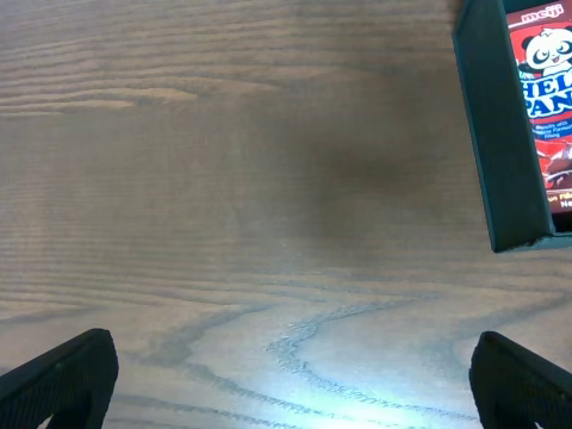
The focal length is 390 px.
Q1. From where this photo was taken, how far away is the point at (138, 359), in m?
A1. Around 0.307 metres

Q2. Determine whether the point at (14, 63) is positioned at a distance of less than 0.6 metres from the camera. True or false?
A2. True

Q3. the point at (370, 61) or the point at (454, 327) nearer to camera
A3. The point at (454, 327)

